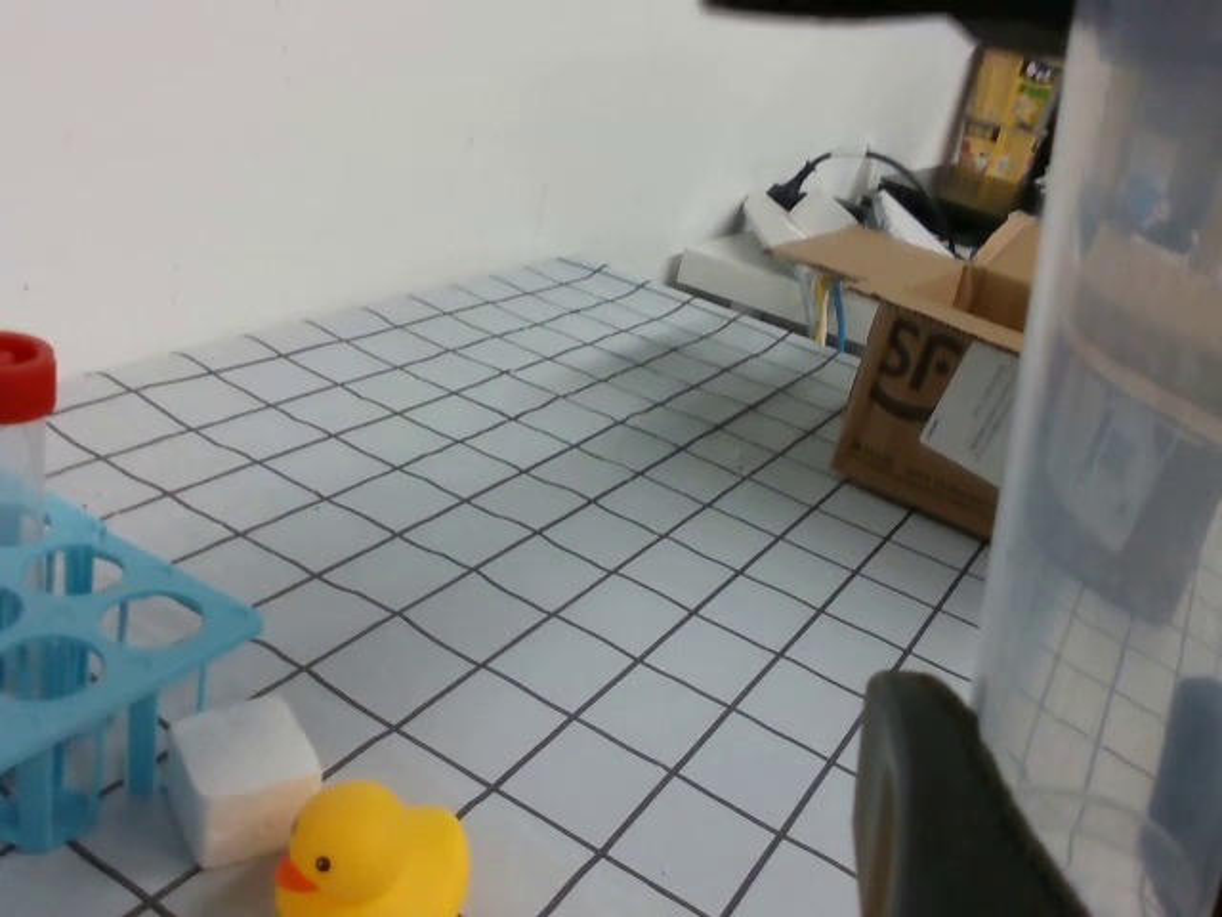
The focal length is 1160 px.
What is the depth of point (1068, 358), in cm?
12.3
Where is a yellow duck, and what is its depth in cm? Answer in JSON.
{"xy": [371, 854], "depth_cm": 27.8}
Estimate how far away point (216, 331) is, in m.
0.631
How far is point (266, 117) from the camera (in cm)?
60.2
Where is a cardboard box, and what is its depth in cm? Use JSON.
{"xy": [948, 310], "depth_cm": 56.6}
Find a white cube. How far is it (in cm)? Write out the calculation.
Location: (243, 763)
Opposite edges: (171, 803), (315, 755)
Apparent span = sqrt((315 - 171)^2 + (803 - 755)^2) = 152 px
Real span ≈ 4.0 cm
Depth = focal length * real span / apparent span = 1160 * 4.0 / 152 = 30.5 cm
